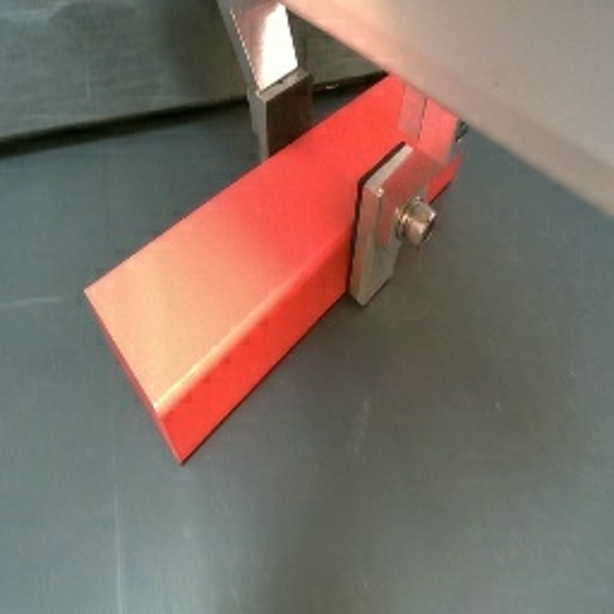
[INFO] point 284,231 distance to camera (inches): 4.6
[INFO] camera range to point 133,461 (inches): 4.3
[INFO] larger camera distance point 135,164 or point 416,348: point 135,164
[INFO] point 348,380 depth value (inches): 4.9
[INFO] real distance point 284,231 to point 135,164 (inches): 3.7
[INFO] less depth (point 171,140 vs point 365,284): point 365,284
